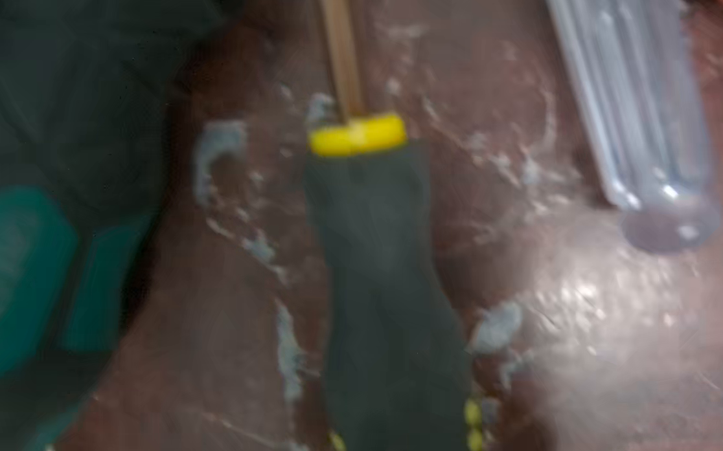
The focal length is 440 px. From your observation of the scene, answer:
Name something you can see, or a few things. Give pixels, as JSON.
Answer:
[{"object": "black-and-yellow screwdriver", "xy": [394, 345]}]

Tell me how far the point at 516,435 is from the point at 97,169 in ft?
0.300

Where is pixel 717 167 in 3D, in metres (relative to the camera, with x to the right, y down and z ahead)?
(0.070, -0.011, 0.075)

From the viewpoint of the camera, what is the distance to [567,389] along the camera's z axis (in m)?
0.089

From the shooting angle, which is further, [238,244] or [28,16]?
[238,244]

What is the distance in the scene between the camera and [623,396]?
3.44 inches

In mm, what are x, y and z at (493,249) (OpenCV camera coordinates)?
(27, 5, 85)

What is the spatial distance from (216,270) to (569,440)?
0.280 ft

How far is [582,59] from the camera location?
0.066m

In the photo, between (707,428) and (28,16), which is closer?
(28,16)

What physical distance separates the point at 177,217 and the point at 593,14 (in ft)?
0.265

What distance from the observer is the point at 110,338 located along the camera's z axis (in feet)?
0.276

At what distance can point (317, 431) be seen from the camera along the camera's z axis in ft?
0.324

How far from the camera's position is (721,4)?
70 millimetres

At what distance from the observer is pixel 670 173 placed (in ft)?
0.212

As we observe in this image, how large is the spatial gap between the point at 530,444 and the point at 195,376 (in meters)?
0.075

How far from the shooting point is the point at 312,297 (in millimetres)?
92
